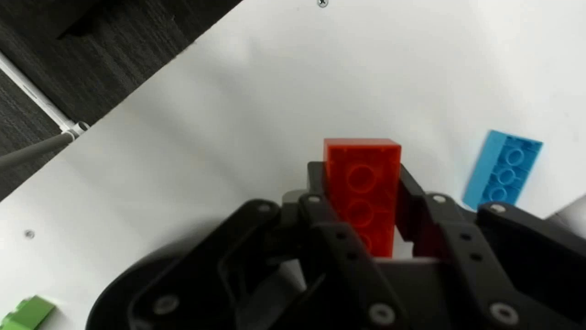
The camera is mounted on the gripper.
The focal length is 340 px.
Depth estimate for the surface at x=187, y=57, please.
Around 25.4 cm.
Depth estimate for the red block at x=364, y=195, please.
Around 15.3 cm.
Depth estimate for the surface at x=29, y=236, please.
Around 28.1 cm.
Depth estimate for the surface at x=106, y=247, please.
Around 28.6 cm.
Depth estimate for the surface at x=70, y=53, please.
Around 94.3 cm.
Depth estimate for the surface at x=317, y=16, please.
Around 24.8 cm.
